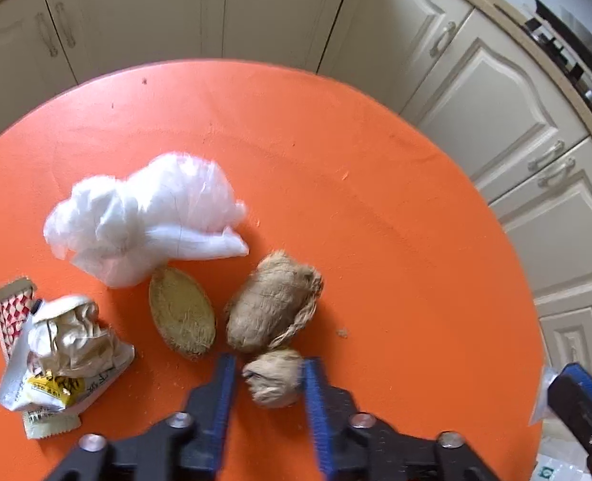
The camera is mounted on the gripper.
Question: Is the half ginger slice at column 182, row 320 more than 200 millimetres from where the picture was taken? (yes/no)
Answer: no

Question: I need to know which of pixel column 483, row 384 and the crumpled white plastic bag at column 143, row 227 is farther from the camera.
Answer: pixel column 483, row 384

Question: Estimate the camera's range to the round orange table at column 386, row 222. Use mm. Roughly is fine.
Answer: 192 millimetres

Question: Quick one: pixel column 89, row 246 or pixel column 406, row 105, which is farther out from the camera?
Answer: pixel column 406, row 105

